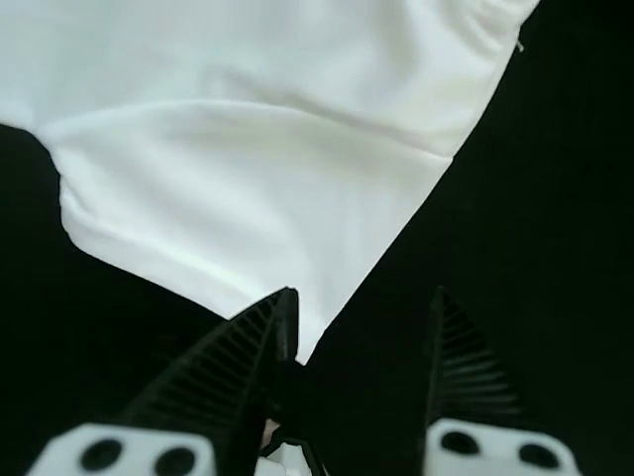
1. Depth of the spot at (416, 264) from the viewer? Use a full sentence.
The estimated depth of the spot at (416, 264) from the camera is 19.4 cm.
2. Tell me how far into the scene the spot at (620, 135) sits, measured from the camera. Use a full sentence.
The camera sees the spot at (620, 135) at a depth of 17.2 cm.
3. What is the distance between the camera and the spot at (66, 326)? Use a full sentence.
From where the picture was taken, the spot at (66, 326) is about 21.0 cm away.
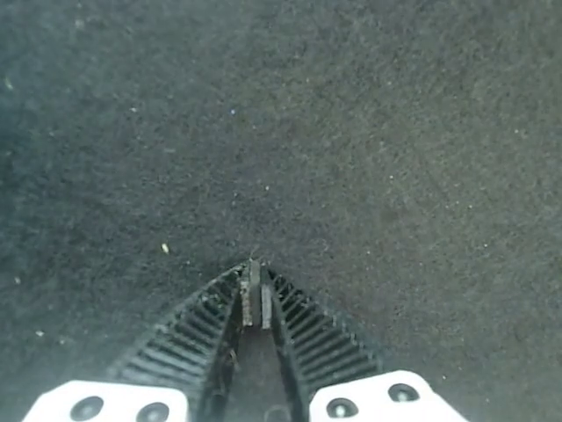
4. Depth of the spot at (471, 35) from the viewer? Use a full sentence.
The estimated depth of the spot at (471, 35) from the camera is 14.1 cm.
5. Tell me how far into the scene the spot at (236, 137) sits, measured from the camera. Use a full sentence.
The camera sees the spot at (236, 137) at a depth of 14.2 cm.
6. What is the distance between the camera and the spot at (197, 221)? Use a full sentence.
From where the picture was taken, the spot at (197, 221) is about 14.6 cm away.
